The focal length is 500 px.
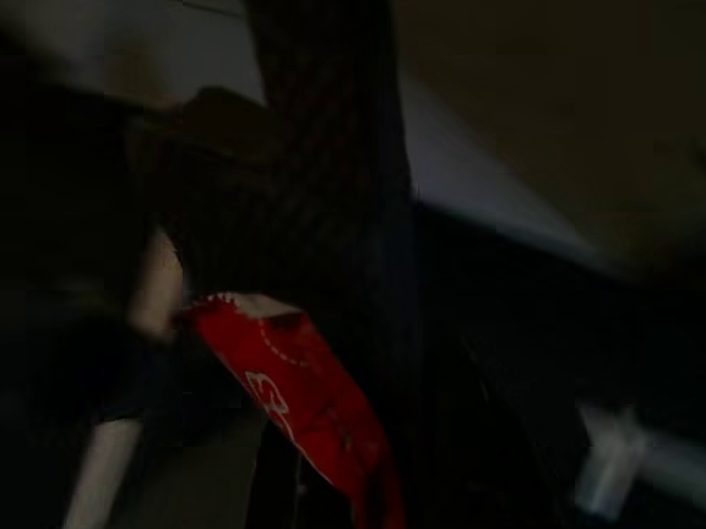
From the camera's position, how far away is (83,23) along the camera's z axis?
0.837 metres

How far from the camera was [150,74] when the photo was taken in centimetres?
79.3

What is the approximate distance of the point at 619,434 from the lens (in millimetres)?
576

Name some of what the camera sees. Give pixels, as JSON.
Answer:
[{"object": "red wrapper", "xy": [302, 404]}]

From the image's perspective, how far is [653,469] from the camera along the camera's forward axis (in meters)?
0.565

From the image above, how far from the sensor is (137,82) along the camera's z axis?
0.797 metres

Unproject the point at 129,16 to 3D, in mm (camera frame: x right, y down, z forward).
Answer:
(-384, -426, 816)

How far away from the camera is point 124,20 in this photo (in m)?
0.817

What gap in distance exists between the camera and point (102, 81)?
2.673 ft

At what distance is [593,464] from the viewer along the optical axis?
0.576m

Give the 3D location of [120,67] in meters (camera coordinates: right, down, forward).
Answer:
(-0.394, -0.334, 0.808)
